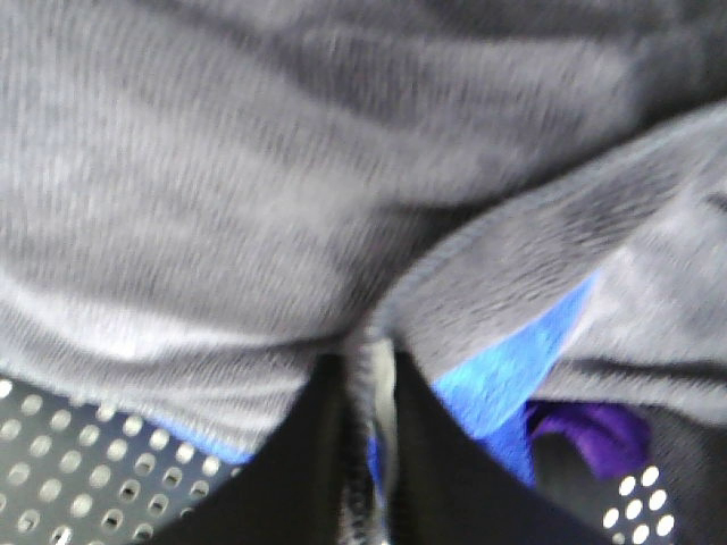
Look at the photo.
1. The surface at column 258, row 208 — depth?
about 10.4 centimeters
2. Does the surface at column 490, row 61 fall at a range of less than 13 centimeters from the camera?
yes
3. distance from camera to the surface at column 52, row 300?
about 12.4 centimeters
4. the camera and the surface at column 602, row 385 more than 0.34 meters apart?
no
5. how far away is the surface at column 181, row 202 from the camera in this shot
about 10.4 centimeters
